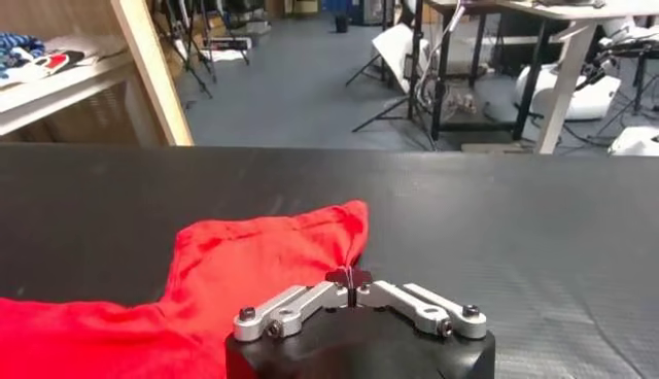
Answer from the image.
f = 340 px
Of point (149, 127) and point (583, 231), the camera is farther from point (149, 127).
Of point (319, 245) and point (34, 182), the camera is closer to point (319, 245).
Measured from the camera, point (149, 256) is 250 mm away.
